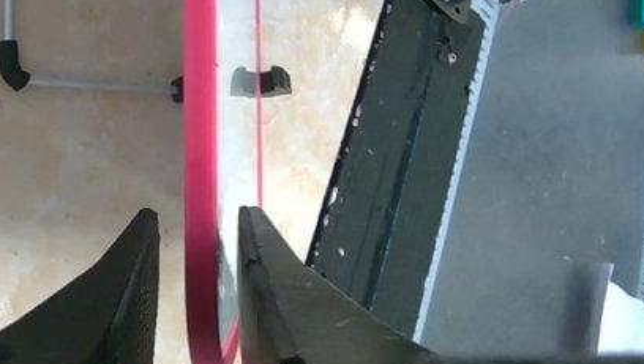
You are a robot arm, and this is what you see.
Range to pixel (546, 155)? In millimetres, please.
692 mm

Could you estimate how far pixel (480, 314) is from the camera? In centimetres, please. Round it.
61 cm

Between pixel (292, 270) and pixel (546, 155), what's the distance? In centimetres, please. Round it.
62 cm

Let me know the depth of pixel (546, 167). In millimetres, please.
691 mm

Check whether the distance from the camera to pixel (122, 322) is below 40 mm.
No

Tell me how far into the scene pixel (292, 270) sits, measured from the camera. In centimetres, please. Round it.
11 cm

